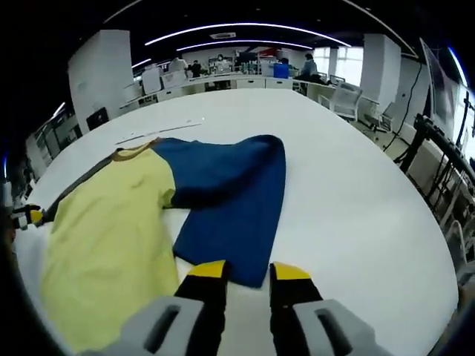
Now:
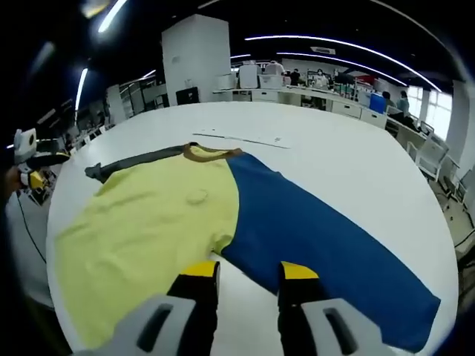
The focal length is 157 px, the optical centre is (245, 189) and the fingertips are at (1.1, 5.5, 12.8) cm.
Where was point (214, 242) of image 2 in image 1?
[162, 198]
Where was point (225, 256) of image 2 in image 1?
[175, 204]
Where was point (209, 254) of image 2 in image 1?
[162, 212]
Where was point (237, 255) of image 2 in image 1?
[183, 199]
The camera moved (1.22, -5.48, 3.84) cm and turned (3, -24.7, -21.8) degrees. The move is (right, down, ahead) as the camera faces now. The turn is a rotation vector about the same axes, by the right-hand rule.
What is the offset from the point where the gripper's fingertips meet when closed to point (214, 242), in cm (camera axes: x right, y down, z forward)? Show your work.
Match in image 1: (162, 198)
Lens distortion: too large to triangulate
Estimated depth: about 15.2 cm
Right of the camera: about -3.1 cm
Down from the camera: about 5.5 cm
From the fingertips = (right, down, depth) - fingertips = (-3.1, 5.5, 15.2) - (1.1, 5.5, 12.8) = (-4.2, 0.0, 2.4) cm
Is that point where the fingertips would close? no
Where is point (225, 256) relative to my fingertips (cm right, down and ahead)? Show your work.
Match in image 1: (175, 204)
Lens distortion: too large to triangulate
Estimated depth: about 14.4 cm
Right of the camera: about -1.9 cm
Down from the camera: about 6.6 cm
From the fingertips = (right, down, depth) - fingertips = (-1.9, 6.6, 14.4) - (1.1, 5.5, 12.8) = (-3.0, 1.1, 1.6) cm
Is that point where the fingertips would close? no
